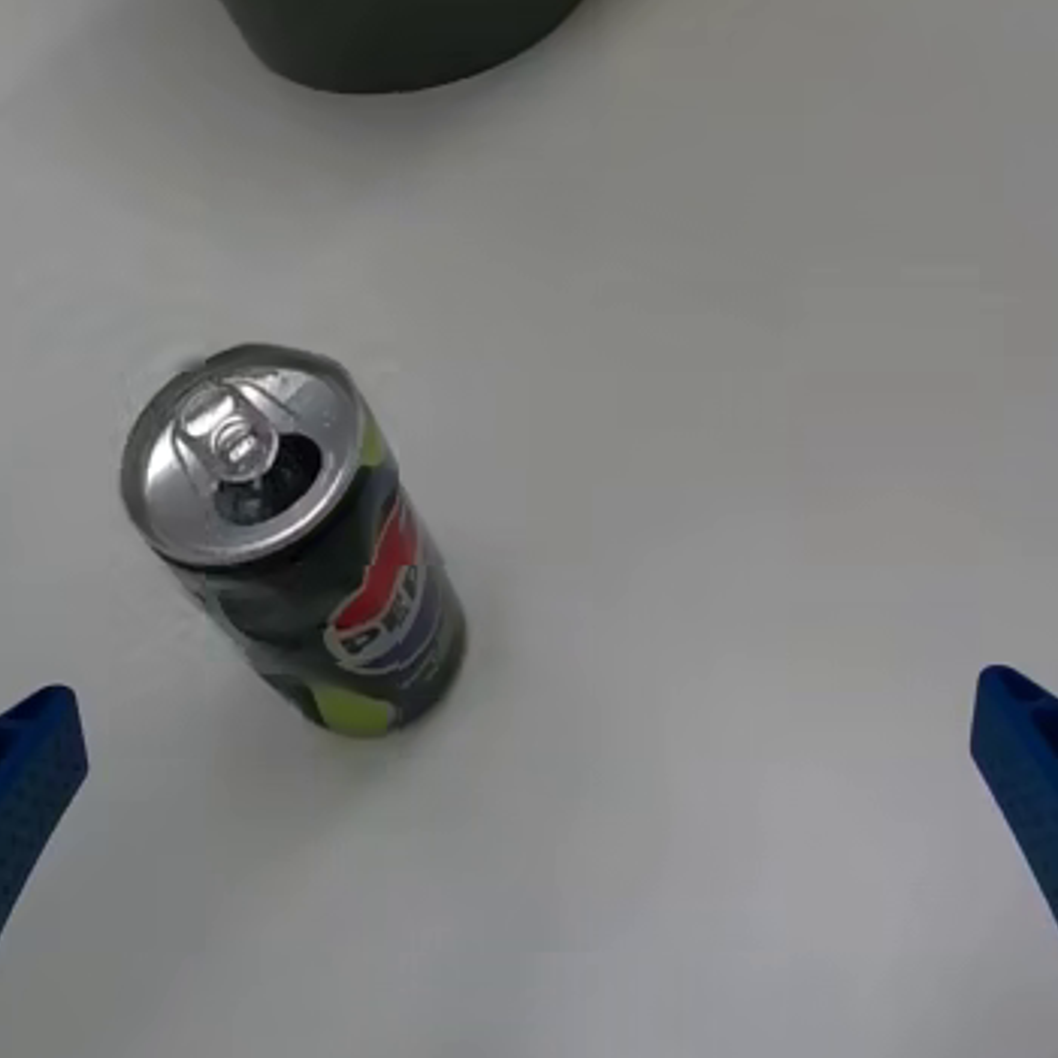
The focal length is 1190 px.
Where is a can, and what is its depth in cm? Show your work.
Pixel: (306, 539)
Edge pixels: (195, 599), (406, 493)
Span in the image = √((406 − 195)² + (599 − 493)²) = 236 px
Physical span ≈ 4.9 cm
Depth = focal length × physical span / span in the image = 1190 × 4.9 / 236 = 24.7 cm
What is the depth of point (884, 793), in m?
0.28
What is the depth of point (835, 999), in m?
0.26
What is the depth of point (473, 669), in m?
0.32
